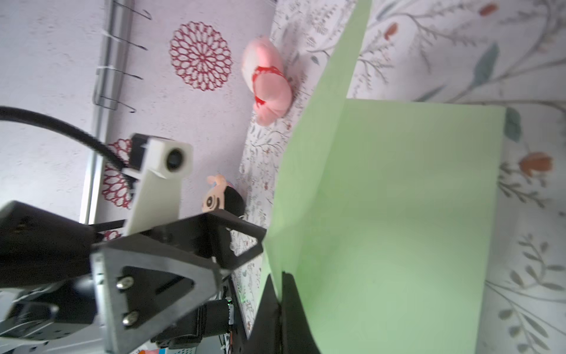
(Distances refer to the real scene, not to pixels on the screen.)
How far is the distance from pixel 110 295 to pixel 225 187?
1.227 ft

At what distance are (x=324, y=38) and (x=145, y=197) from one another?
0.319 meters

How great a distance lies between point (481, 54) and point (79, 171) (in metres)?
0.773

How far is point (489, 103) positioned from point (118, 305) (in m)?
0.262

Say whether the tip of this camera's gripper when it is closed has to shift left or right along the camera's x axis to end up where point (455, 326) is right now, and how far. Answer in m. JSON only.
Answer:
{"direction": "right", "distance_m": 0.105}

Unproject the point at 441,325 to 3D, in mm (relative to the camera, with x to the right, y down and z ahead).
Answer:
(97, 87, 120)

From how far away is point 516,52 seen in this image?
120 mm

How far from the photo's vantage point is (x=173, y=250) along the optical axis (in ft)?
0.417

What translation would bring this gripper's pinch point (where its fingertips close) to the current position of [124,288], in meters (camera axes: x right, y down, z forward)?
(-0.098, 0.018, 0.030)

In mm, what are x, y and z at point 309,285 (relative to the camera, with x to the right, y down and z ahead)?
(17, 67, 125)

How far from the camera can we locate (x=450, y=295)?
121 millimetres

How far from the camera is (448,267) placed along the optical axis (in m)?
0.122

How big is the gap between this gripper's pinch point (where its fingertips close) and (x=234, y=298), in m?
0.439

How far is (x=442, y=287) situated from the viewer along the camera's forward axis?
122 mm

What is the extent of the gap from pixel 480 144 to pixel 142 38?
687 mm

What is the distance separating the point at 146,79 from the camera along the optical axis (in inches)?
20.89

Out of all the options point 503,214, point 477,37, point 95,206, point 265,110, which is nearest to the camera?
point 503,214

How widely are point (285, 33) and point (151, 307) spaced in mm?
520

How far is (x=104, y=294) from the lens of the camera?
4.67 inches

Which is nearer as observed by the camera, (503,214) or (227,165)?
(503,214)

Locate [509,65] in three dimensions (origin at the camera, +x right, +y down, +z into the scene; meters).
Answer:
(0.141, -0.062, 0.122)

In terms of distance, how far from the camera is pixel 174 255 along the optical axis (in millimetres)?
123

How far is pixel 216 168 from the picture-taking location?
2.181 ft

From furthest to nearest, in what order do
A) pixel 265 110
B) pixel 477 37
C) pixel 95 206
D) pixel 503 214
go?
pixel 95 206
pixel 265 110
pixel 477 37
pixel 503 214

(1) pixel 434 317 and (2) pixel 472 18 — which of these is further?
(2) pixel 472 18

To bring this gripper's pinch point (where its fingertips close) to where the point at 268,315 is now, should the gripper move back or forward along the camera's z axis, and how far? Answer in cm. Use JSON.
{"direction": "back", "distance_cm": 2.7}

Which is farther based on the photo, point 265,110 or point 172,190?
point 265,110
